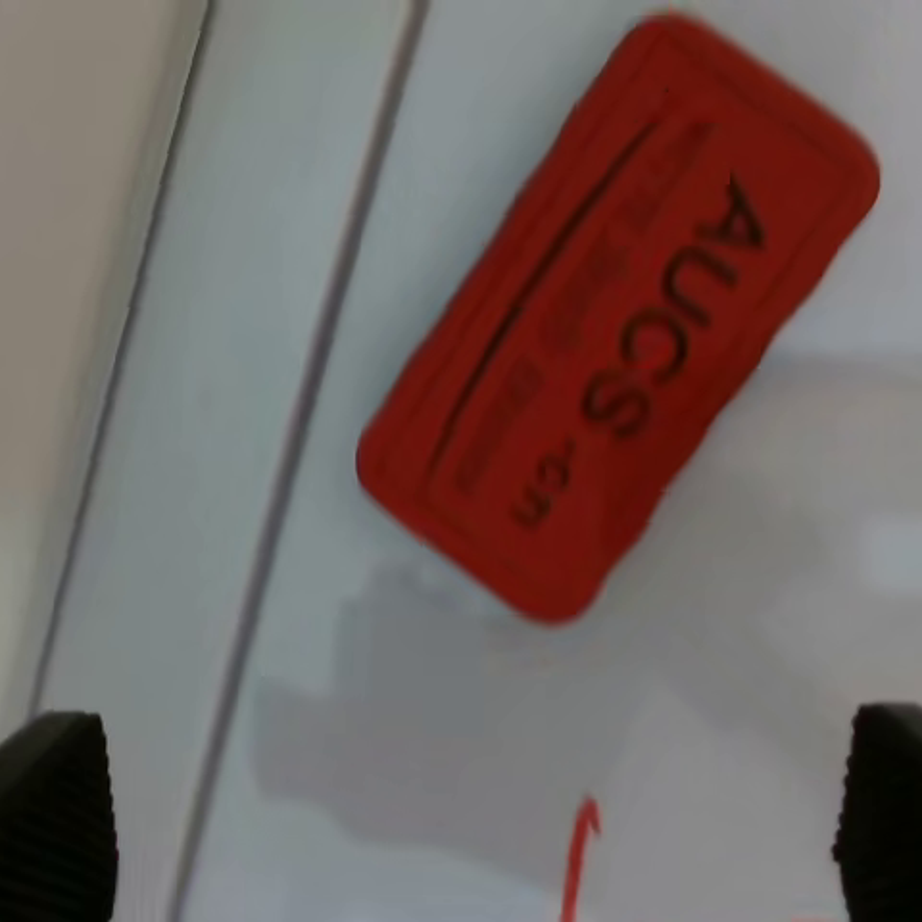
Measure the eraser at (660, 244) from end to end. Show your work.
Physical span ≈ 10.6 cm
Opposite edges: (442, 553), (778, 78)
Apparent span = sqrt((778 - 442)^2 + (553 - 78)^2) = 582 px
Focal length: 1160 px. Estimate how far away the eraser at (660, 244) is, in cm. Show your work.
Distance = focal length * physical span / apparent span = 1160 * 10.6 / 582 = 21.1 cm
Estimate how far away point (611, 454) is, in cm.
21.9
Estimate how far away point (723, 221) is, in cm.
21.3
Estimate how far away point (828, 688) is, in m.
0.237
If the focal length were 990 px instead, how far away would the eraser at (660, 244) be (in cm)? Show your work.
Distance = focal length * physical span / apparent span = 990 * 10.6 / 582 = 18.0 cm
